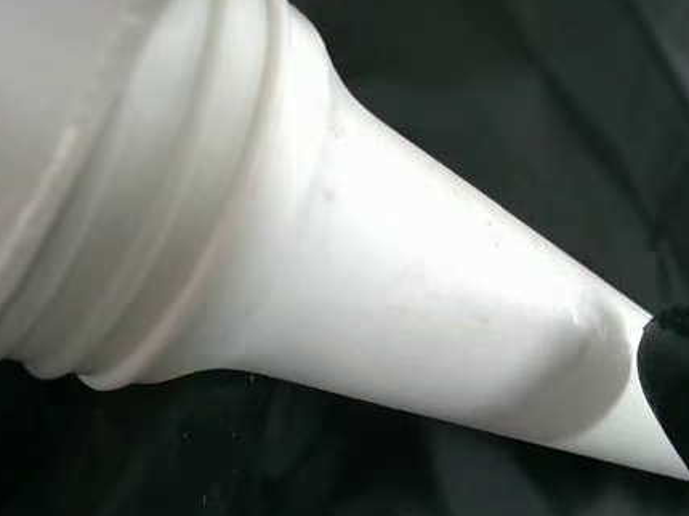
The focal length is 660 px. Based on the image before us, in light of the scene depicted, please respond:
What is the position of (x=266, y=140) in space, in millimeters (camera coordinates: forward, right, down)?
(64, -7, -11)

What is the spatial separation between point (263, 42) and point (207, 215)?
0.78 inches

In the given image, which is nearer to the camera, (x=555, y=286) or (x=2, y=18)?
(x=2, y=18)

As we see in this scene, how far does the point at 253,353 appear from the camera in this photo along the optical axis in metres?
0.074

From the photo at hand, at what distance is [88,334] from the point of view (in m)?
0.066

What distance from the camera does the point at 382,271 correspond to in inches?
2.94

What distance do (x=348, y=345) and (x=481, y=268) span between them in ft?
0.068

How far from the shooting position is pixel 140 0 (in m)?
0.067

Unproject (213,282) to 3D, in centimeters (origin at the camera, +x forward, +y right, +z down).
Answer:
(6.5, -1.3, 0.2)

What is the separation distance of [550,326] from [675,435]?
0.022 m

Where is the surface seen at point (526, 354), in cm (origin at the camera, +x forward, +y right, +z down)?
(9.2, 2.6, 1.4)

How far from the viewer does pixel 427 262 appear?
0.255ft

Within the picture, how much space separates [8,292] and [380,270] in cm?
3.9

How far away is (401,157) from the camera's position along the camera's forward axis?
0.078 m

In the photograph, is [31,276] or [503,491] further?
[503,491]

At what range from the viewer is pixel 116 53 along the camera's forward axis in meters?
0.067

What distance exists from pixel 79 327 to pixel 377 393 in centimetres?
4.0

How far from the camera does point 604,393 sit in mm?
102

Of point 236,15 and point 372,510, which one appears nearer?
point 236,15

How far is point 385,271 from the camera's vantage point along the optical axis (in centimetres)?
7.5
